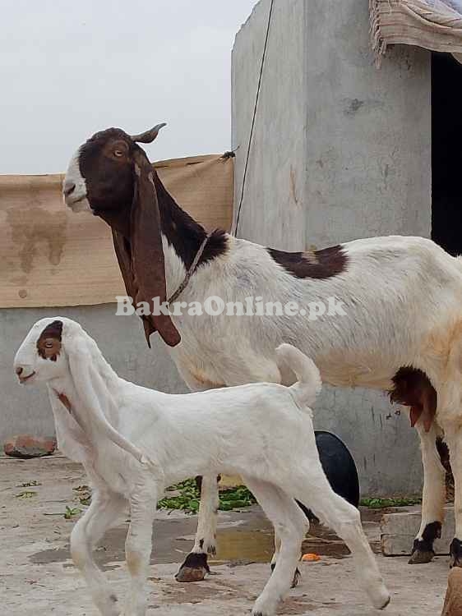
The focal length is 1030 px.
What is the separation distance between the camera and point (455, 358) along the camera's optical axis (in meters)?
4.46

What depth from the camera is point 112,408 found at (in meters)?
3.42

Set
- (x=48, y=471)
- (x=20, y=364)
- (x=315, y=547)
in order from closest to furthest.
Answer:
1. (x=20, y=364)
2. (x=315, y=547)
3. (x=48, y=471)

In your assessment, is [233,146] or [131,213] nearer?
[131,213]

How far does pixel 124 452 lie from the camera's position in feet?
11.1

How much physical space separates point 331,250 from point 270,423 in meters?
1.30

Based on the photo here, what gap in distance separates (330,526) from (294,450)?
0.29 meters

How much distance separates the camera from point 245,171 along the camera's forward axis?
8258mm

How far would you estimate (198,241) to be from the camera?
451cm

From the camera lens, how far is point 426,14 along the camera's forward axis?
5605 mm

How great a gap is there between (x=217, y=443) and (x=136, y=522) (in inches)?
15.5

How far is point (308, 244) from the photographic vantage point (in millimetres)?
6215

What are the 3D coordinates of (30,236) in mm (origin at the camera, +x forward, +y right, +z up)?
(8789, -1720, 615)

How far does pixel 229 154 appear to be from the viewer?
870 centimetres

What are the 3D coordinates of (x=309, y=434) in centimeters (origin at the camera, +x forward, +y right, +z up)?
(365, 28, -45)

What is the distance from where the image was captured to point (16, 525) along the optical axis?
5.72m

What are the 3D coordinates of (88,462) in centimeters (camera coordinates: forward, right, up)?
(346, -48, -52)

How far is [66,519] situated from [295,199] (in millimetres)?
2391

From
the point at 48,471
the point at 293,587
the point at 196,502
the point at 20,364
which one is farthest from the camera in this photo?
the point at 48,471

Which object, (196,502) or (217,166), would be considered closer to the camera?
(196,502)

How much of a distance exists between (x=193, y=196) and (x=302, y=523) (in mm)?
5151

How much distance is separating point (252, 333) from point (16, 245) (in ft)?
16.0

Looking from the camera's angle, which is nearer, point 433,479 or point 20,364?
point 20,364
